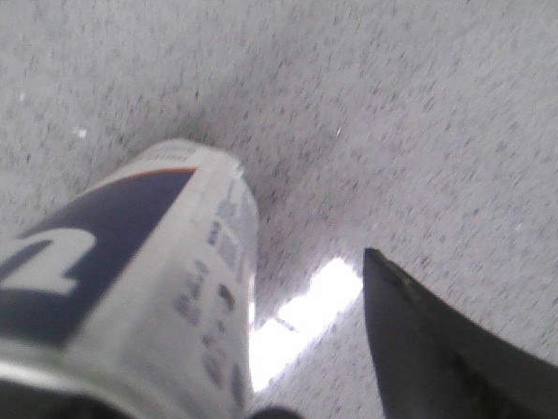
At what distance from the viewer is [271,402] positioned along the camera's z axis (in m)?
0.272

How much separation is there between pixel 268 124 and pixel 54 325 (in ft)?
0.636

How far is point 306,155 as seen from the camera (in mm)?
281

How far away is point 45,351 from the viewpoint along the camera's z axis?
0.337 ft

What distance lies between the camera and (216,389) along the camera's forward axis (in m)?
0.105

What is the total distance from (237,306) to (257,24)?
8.13 inches

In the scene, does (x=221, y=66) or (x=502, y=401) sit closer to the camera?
(x=502, y=401)

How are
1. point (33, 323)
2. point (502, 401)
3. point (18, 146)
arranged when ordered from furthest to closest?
point (18, 146)
point (33, 323)
point (502, 401)

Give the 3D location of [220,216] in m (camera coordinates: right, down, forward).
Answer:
(-0.022, 0.003, 0.170)

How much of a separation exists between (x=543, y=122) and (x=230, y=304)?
255mm

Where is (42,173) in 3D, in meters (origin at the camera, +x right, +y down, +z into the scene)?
(-0.140, -0.022, 0.271)

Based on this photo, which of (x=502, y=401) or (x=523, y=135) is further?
(x=523, y=135)

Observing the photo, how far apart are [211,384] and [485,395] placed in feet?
0.191

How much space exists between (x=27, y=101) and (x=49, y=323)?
21.1cm

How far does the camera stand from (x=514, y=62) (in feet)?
0.959

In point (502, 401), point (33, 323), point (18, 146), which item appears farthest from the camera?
point (18, 146)

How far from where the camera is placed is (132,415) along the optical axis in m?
0.098

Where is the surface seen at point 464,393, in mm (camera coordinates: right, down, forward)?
(29, 29, 75)

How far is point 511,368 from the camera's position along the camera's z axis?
0.239 ft

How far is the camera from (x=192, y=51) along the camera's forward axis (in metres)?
0.281

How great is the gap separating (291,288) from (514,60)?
20.4 cm

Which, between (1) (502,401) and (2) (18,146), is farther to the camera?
(2) (18,146)

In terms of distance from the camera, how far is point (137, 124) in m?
0.276
